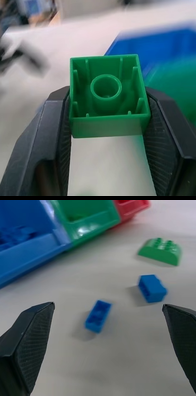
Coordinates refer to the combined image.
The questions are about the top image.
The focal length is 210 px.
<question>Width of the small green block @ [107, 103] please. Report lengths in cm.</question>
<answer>About 3.1 cm</answer>
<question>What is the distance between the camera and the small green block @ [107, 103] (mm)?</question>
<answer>About 88 mm</answer>
